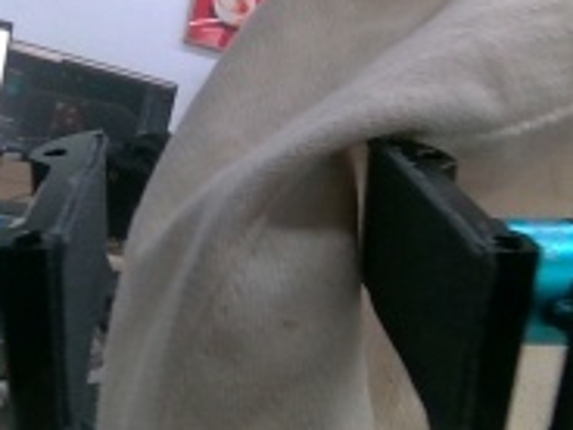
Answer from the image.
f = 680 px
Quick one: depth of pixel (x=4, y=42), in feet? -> Maybe 5.4 ft.
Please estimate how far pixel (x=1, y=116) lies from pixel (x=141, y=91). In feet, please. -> Approximately 1.5 ft.
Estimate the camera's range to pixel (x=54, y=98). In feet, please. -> Pixel (x=54, y=98) sits about 6.1 ft away.
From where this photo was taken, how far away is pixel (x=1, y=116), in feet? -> It's roughly 5.8 ft from the lens.
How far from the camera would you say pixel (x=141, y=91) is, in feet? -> It's 6.6 ft away.
